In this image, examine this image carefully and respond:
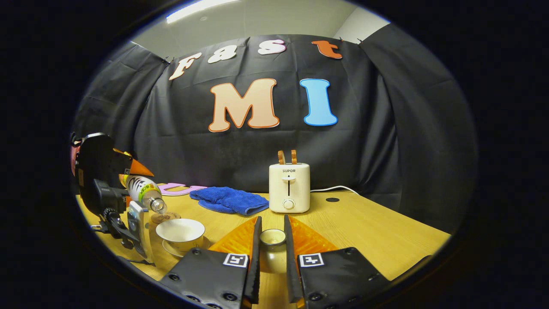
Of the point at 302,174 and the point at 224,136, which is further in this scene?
the point at 224,136

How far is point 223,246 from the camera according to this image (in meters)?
0.077

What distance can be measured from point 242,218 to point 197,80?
95.1cm

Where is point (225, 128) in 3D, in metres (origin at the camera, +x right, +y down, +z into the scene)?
(-0.253, -0.169, 0.663)

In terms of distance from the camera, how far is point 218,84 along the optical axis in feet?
2.171

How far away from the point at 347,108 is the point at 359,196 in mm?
470

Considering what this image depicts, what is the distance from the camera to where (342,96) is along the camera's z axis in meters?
0.579

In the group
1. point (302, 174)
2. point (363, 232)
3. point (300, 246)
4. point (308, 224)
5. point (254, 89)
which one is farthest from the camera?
point (254, 89)

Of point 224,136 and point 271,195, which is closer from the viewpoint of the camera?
point 271,195

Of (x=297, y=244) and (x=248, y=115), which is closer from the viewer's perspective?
(x=297, y=244)

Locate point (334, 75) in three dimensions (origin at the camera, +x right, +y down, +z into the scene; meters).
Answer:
(0.338, -0.526, 0.589)

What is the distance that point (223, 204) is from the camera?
42.2cm

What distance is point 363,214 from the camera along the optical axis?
1.004 feet

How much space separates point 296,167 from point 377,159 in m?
0.442

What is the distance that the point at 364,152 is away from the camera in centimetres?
55.0

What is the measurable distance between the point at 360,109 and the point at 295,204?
23.08 inches

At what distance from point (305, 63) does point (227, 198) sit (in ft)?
2.908

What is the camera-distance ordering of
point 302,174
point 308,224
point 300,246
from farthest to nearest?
1. point 302,174
2. point 308,224
3. point 300,246

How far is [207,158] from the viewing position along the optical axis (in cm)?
68.9

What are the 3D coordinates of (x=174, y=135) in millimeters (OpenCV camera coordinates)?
(-629, -160, 689)

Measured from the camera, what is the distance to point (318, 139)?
0.613m

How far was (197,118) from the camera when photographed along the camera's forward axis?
0.675m

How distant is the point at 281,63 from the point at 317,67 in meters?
0.213
